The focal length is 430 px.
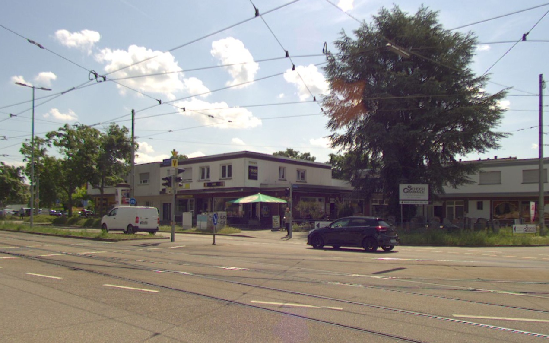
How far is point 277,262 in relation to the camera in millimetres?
13653

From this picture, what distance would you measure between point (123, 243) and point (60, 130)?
35.2 metres

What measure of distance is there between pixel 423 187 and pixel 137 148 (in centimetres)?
2884

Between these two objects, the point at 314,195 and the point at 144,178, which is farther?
the point at 144,178

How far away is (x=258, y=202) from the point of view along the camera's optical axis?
35150 mm

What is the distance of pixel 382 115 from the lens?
37743mm

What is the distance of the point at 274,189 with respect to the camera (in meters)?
39.9

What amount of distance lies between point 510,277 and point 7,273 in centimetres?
1250

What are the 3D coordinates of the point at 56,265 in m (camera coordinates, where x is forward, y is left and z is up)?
(12.24, 6.29, -2.64)

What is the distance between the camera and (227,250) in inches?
699

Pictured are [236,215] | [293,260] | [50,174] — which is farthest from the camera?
[50,174]

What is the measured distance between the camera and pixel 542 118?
105 ft

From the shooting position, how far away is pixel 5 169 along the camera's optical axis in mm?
69853

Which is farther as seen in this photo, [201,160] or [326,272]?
[201,160]

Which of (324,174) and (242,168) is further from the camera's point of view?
(324,174)

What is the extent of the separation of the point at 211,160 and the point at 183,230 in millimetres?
9177

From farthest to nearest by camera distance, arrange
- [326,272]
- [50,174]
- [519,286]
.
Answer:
[50,174]
[326,272]
[519,286]

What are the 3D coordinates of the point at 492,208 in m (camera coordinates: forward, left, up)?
(47.22, -23.74, -4.02)

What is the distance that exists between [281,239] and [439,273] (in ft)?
56.1

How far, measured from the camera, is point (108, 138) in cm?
4396

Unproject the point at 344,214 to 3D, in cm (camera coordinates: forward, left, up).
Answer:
(3774, -614, -364)

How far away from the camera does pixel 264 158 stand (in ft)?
137

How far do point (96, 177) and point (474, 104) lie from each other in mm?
35915
